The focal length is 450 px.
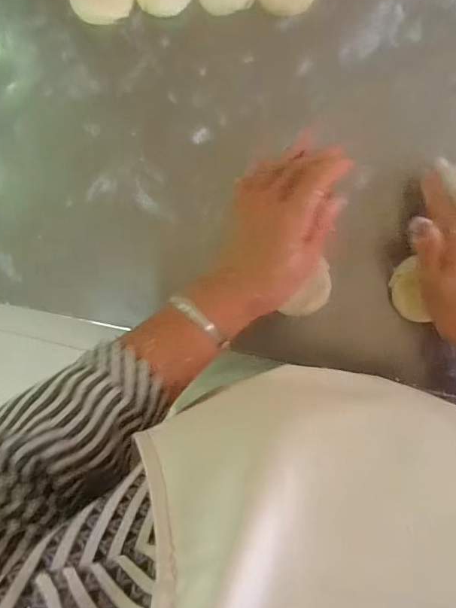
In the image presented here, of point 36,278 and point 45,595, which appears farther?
point 36,278

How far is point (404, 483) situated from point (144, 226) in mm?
320

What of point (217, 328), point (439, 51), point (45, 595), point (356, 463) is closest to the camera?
point (45, 595)

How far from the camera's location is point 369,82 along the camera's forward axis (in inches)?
16.48

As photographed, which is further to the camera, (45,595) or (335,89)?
(335,89)

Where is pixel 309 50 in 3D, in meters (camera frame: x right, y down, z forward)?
(0.079, -0.244, 0.418)

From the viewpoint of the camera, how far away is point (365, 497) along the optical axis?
20.5 centimetres

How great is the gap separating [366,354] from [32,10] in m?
0.47

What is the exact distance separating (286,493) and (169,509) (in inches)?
2.09

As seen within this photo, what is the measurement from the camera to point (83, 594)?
18.0cm

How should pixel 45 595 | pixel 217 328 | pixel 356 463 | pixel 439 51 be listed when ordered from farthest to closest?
pixel 439 51 → pixel 217 328 → pixel 356 463 → pixel 45 595

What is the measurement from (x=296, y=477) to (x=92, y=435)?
0.15 metres

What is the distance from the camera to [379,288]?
17.33 inches

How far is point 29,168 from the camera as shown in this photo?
444mm

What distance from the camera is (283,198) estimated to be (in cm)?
35.3

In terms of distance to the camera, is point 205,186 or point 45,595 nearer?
point 45,595

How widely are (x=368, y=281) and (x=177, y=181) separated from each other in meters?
0.21

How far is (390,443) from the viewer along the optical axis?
0.788 ft

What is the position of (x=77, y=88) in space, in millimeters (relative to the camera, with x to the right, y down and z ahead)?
(-147, -211, 433)

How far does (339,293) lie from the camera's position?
444mm

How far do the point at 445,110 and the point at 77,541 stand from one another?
0.45 meters

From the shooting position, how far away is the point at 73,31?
1.403 ft

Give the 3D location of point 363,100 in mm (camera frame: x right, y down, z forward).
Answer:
(131, -197, 421)
